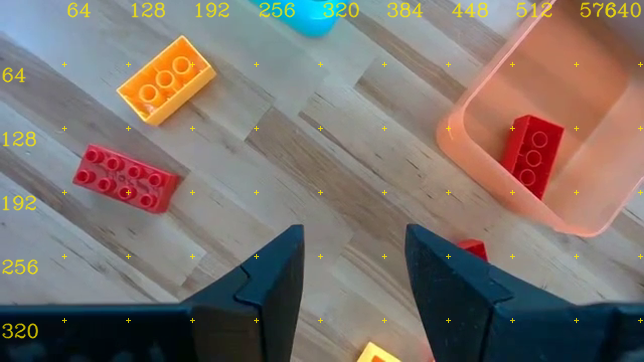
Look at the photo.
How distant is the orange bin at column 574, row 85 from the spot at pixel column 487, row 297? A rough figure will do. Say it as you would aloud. three hundred thirteen millimetres
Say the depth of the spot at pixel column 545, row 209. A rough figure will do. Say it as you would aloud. two hundred fifteen millimetres
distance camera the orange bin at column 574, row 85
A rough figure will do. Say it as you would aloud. two hundred eighty-eight millimetres
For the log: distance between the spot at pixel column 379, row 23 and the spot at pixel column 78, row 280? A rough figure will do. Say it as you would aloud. three hundred twenty-one millimetres
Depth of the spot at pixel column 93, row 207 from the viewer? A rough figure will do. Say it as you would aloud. two hundred fifty-six millimetres
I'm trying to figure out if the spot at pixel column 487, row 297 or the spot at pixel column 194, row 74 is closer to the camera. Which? the spot at pixel column 487, row 297
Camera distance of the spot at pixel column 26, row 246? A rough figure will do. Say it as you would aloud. two hundred fifty-one millimetres
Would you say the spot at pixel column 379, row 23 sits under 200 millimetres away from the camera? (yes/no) no
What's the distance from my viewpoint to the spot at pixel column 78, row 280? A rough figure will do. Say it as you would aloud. two hundred fifty-three millimetres
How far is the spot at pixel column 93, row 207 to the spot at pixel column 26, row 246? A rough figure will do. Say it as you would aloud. fifty-seven millimetres
